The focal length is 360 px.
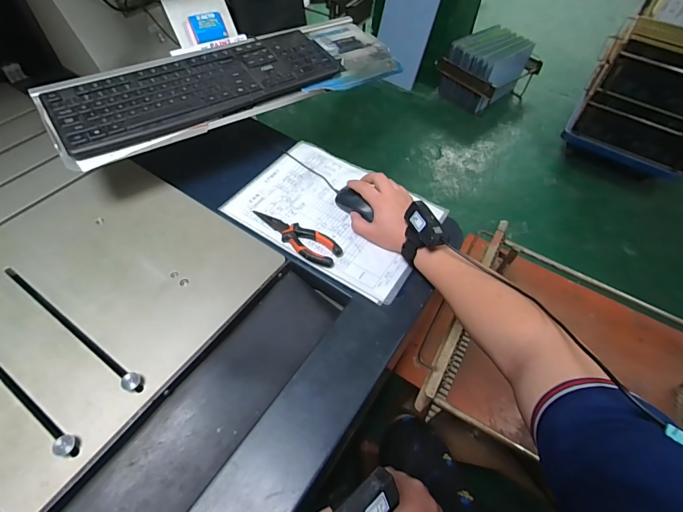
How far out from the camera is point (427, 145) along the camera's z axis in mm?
2134

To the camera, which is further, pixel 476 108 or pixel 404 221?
pixel 476 108

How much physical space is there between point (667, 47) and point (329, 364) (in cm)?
204.9

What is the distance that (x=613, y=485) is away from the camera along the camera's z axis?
0.258m

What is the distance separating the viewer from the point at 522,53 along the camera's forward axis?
226.6cm

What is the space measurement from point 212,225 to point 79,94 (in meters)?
0.266

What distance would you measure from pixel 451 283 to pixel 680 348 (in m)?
0.784

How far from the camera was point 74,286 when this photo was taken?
0.484 metres

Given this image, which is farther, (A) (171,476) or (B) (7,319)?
(B) (7,319)

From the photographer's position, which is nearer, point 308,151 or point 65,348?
point 65,348

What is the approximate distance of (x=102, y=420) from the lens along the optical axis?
388 mm

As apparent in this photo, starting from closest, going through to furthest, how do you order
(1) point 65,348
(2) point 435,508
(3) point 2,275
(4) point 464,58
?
(2) point 435,508 → (1) point 65,348 → (3) point 2,275 → (4) point 464,58

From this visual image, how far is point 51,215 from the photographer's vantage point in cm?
54.9

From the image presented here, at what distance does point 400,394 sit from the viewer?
44.09 inches

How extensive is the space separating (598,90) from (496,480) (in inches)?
71.11

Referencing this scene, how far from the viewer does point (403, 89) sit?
8.005 ft

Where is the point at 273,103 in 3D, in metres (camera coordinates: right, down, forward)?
(-0.113, -0.255, 0.605)

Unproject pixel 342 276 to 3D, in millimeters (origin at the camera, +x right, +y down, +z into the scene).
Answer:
(1, 30, 526)

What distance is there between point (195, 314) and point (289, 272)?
0.475 feet

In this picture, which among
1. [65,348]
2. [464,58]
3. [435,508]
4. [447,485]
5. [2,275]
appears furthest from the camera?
[464,58]

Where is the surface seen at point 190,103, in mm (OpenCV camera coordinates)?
(-229, -231, 551)

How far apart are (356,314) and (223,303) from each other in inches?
7.01

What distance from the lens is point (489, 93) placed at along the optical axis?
2189 mm
